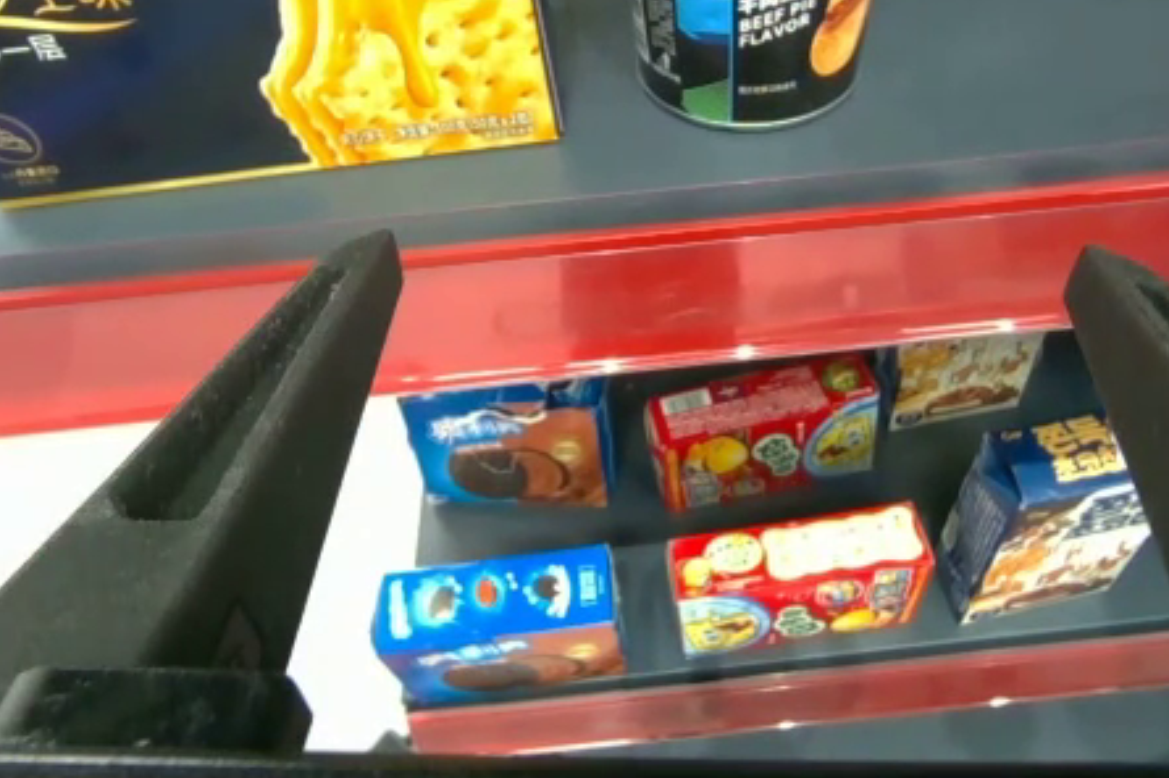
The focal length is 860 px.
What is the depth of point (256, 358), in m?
0.10
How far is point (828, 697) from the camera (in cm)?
57.9
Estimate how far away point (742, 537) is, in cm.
53.8
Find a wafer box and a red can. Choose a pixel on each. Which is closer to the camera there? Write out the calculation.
Wafer box: pixel (153, 9), depth ~ 22.4 cm
Red can: pixel (765, 429), depth ~ 60.2 cm
Depths: 22.4 < 60.2
Answer: wafer box
